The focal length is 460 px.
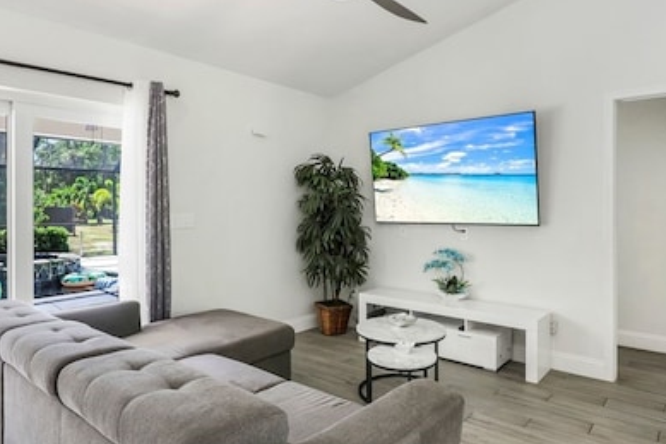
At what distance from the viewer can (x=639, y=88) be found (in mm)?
3183

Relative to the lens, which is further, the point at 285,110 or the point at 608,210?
the point at 285,110

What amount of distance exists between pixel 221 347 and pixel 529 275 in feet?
8.17

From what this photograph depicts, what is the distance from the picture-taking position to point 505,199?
3.70 m

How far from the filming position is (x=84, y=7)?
2990mm

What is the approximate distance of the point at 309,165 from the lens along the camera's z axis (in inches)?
185

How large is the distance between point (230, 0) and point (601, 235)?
3.16 metres

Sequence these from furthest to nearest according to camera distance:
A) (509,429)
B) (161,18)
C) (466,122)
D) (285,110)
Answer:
1. (285,110)
2. (466,122)
3. (161,18)
4. (509,429)

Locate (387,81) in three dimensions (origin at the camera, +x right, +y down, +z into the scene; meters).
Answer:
(0.56, -1.42, 4.60)

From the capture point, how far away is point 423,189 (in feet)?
13.8

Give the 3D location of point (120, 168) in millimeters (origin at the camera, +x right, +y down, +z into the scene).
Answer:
(-1588, -406, 3521)

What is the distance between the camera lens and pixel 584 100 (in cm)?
343

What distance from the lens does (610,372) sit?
3.37 m

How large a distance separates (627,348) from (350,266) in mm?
2629

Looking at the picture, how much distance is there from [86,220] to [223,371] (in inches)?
68.1

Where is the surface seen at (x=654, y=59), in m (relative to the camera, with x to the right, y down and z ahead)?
(2.27, -1.15, 3.12)

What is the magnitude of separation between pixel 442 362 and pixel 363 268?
1.31 meters

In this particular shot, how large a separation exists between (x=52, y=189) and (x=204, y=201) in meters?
1.12

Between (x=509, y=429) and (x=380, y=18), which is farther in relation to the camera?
(x=380, y=18)

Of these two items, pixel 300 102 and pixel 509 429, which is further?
pixel 300 102

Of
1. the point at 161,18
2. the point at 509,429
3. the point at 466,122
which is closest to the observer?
the point at 509,429

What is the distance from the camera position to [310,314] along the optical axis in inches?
195

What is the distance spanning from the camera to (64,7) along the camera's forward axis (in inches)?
116
